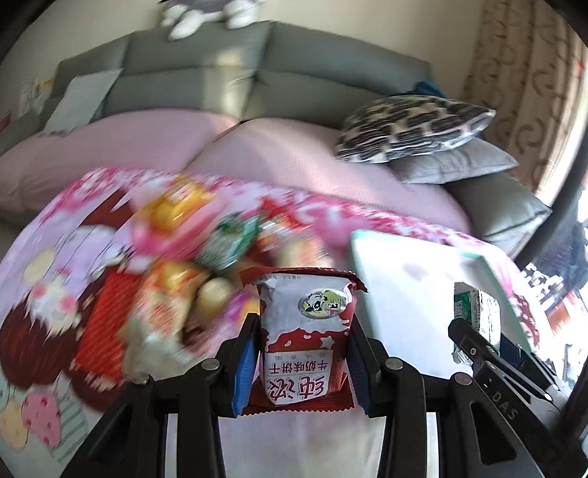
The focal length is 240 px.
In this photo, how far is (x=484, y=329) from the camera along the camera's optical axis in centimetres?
13.6

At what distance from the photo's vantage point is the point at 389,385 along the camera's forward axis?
0.215ft

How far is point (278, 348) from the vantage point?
9.5cm

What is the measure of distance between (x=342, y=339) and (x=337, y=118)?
0.938 metres

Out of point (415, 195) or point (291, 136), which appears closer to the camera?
point (415, 195)

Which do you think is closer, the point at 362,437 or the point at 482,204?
the point at 362,437

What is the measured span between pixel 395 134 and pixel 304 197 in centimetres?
29.8

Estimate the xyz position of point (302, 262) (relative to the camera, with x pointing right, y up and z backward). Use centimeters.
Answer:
(0.9, -2.3, -23.3)

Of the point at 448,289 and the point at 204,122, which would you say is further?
the point at 204,122

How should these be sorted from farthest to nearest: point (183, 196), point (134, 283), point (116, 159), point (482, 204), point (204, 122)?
point (204, 122) → point (482, 204) → point (116, 159) → point (183, 196) → point (134, 283)

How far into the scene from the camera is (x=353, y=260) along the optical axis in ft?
0.963

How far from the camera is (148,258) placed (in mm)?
255

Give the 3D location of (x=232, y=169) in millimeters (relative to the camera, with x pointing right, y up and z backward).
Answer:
(-126, 145, -472)

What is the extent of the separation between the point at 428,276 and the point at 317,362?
0.299 m

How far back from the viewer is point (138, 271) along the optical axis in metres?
0.231

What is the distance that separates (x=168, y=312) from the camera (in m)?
0.187

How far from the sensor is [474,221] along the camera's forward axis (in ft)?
1.681

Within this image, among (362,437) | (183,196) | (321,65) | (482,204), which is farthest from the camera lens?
(321,65)

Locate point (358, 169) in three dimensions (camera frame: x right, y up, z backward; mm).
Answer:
(153, 168, -539)

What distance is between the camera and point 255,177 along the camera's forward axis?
1.512 ft

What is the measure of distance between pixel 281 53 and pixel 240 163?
2.403ft

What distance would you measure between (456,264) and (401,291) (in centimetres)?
15.7

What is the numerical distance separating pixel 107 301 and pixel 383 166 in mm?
624
